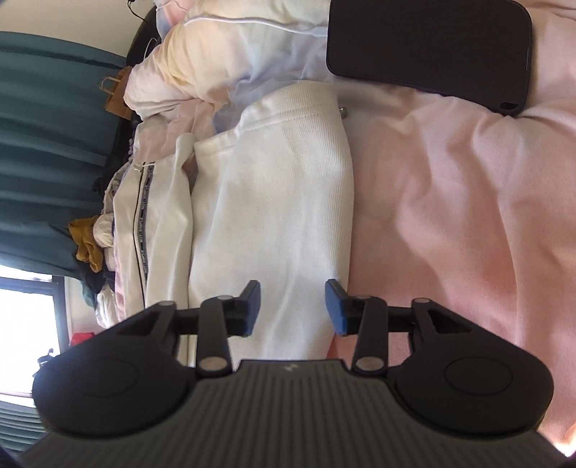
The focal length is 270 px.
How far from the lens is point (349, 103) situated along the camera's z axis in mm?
179

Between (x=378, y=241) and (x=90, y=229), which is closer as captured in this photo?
(x=378, y=241)

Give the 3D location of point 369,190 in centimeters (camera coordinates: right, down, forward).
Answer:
(4.8, -2.1, 16.2)

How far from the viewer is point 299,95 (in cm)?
16.1

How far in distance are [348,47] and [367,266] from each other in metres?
0.153

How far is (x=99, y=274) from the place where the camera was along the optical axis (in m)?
1.019

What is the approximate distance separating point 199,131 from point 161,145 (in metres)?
0.125

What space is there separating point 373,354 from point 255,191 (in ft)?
0.521

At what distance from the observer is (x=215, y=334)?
70mm

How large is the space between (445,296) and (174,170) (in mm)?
306

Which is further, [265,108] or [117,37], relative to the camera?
[117,37]

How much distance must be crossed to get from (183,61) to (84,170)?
1.385 meters

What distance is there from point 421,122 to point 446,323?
0.115 m

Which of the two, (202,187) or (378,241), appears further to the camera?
(202,187)

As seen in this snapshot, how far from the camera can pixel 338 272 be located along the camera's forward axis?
155mm

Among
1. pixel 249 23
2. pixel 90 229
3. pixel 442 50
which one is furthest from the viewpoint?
pixel 90 229

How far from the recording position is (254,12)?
18.9cm

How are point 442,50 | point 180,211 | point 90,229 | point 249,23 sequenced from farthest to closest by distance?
1. point 90,229
2. point 180,211
3. point 249,23
4. point 442,50

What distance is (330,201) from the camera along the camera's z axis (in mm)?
158

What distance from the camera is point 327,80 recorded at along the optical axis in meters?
0.193

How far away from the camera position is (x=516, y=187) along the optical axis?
9.2 cm

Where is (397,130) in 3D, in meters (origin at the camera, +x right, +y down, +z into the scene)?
(0.064, -0.058, 0.150)

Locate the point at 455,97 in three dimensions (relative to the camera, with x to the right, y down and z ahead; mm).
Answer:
(92, -72, 120)
